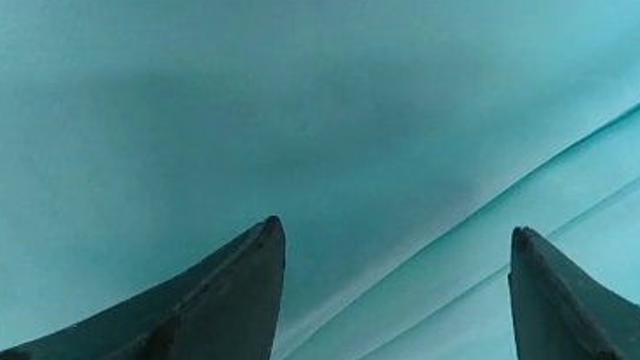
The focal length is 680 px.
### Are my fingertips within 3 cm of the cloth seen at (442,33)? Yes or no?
No

